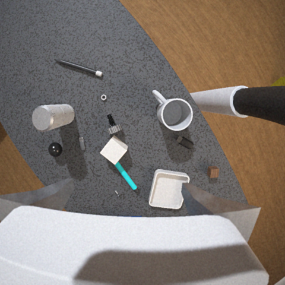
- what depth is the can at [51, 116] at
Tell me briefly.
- I'd say 30.9 cm.
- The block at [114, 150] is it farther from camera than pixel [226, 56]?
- no
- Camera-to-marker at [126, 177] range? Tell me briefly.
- Looks like 46.7 cm.
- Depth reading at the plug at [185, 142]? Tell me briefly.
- Around 44.9 cm.
